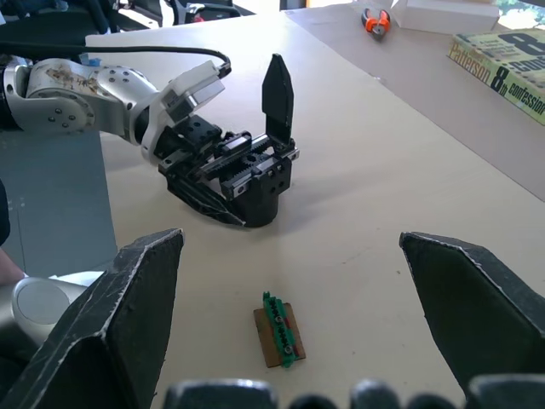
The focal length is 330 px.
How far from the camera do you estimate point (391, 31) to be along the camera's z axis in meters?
0.639

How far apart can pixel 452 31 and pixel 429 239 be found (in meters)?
0.696

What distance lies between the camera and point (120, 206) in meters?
0.311

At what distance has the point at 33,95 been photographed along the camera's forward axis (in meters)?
0.271

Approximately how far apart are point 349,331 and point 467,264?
0.175m

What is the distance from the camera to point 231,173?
0.887 ft

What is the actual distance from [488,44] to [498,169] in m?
0.286

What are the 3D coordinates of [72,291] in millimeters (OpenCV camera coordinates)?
(-257, 113, 416)

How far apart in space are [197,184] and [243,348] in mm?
131

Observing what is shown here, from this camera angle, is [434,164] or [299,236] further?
[434,164]

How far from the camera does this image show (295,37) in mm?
605

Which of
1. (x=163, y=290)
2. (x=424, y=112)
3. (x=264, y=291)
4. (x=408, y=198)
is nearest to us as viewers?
(x=163, y=290)

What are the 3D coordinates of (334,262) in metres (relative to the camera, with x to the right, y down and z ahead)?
(0.047, 0.048, 0.272)

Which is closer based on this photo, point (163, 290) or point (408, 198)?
point (163, 290)

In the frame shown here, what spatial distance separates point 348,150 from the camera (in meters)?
0.377

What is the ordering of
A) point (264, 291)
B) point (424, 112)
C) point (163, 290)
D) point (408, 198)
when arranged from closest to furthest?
point (163, 290) → point (264, 291) → point (408, 198) → point (424, 112)

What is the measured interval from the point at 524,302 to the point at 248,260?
22.2 cm

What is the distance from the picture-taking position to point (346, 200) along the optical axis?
322mm

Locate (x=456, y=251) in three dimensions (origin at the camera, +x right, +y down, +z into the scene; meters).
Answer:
(0.042, 0.011, 0.077)

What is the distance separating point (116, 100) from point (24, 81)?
0.080 metres

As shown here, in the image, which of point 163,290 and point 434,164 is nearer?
point 163,290

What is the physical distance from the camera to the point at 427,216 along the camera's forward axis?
1.016 ft

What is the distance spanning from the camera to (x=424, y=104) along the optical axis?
45.7cm
